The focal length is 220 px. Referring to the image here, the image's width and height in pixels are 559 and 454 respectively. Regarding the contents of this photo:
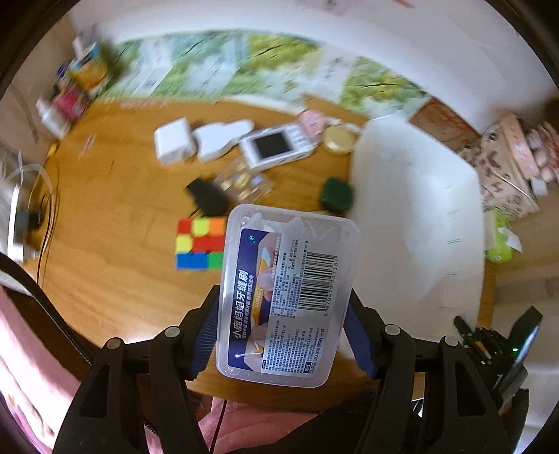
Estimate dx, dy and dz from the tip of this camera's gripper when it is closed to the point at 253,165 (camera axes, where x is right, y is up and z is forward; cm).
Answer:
(-3.4, 12.4, 14.1)

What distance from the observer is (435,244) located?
313 mm

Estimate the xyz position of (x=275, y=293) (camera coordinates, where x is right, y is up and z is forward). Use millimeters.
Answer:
(-2, -28, 98)

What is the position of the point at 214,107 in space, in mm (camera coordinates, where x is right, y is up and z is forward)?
(-112, 216, 312)

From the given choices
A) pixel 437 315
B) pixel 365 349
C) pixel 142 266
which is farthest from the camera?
pixel 437 315

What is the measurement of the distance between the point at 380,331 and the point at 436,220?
14.06 inches

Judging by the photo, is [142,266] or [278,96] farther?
[278,96]

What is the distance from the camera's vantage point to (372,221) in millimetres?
303

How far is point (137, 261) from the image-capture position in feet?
0.825

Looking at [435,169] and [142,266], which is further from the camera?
[435,169]

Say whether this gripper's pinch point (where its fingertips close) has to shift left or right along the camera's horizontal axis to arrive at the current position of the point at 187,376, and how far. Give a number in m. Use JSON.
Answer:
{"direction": "left", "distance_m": 0.034}

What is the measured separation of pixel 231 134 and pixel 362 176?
18.9 centimetres

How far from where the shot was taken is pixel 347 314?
0.319 ft

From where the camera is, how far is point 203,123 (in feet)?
0.996

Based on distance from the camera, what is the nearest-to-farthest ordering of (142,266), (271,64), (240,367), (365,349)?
(365,349) < (240,367) < (142,266) < (271,64)

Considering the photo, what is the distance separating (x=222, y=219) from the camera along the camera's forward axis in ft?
0.728

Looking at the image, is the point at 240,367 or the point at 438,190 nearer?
the point at 240,367

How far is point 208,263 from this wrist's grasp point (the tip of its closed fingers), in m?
0.110

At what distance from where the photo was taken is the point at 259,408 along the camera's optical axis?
0.231 m

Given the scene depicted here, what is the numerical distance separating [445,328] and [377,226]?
0.714ft

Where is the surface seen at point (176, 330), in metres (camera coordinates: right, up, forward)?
(-0.042, -0.039, 0.074)

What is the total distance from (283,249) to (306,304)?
29 millimetres

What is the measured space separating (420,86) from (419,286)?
0.357m

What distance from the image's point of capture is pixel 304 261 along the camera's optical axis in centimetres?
9.9

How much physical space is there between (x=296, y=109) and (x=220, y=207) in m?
0.221

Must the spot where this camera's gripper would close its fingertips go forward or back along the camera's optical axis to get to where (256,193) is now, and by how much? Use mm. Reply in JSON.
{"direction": "forward", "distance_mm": 130}

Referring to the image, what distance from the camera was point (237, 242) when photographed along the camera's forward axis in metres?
0.101
